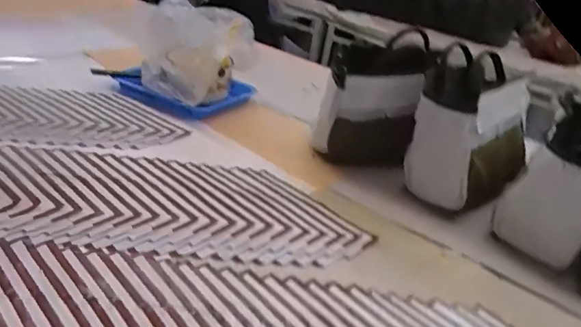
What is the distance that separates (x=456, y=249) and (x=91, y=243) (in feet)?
1.693

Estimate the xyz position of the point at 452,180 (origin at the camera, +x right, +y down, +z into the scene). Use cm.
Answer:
(25.4, 2.7, 73.7)

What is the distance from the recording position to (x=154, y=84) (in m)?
0.989

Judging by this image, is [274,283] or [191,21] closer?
[274,283]

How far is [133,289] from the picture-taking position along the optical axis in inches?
21.05

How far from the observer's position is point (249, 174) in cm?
81.5

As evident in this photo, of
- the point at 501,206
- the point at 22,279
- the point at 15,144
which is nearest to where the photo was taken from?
the point at 22,279

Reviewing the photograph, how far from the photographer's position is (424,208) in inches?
31.72

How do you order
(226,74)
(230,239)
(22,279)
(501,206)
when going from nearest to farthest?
(22,279) < (230,239) < (501,206) < (226,74)

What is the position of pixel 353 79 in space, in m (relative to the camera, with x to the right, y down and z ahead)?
(0.101, -0.136, 0.764)

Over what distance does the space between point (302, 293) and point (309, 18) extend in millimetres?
1964

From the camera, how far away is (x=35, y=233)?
61.0 centimetres

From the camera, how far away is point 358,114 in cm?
82.1

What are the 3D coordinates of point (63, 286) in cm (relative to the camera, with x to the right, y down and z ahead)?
(-24.7, 13.4, 51.3)

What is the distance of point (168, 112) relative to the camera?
1.038m

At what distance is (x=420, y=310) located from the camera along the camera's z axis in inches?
22.41

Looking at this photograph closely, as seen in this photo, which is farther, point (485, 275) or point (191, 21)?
point (191, 21)

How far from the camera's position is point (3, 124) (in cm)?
87.0

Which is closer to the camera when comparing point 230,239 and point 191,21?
point 230,239

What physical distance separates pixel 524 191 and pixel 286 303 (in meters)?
0.384

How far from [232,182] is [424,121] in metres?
0.326

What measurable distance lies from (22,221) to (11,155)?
251 millimetres

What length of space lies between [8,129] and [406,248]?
723 mm
